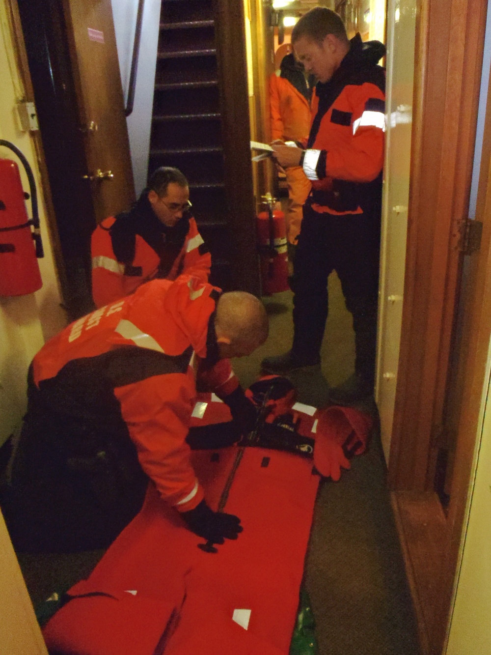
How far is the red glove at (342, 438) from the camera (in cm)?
190.3
